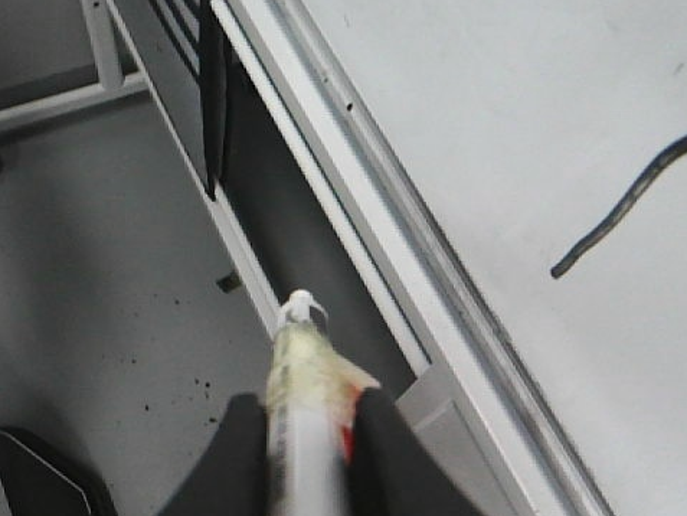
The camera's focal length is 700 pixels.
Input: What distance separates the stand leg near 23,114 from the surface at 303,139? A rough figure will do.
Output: A straight line from the stand leg near 23,114 to the surface at 303,139 would be 97 centimeters long.
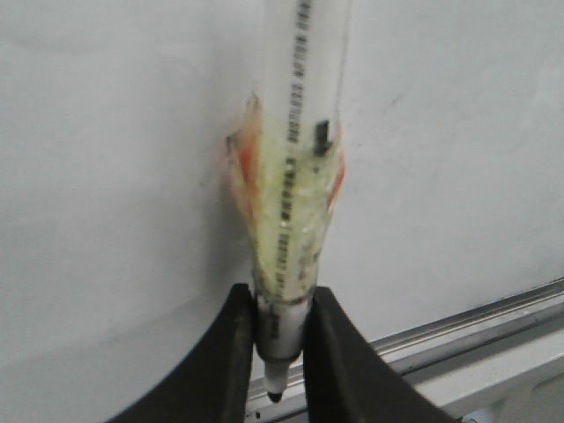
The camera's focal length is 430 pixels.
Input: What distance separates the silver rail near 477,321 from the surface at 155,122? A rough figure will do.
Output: A straight line from the silver rail near 477,321 to the surface at 155,122 would be 15 centimeters long.
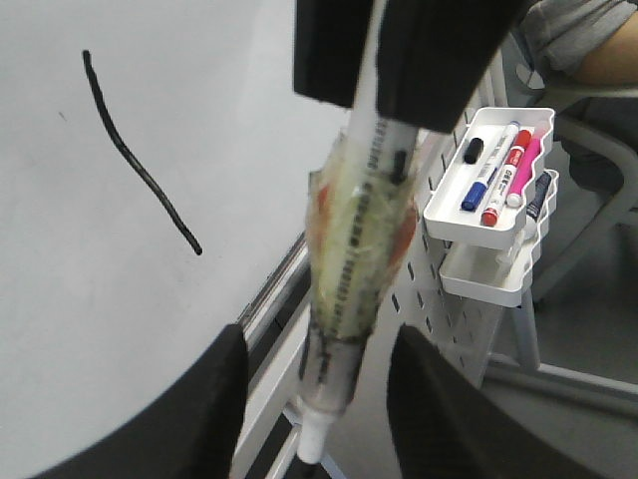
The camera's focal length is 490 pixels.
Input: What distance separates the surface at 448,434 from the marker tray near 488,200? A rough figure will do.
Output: A straight line from the surface at 448,434 to the marker tray near 488,200 would be 45 centimeters long.
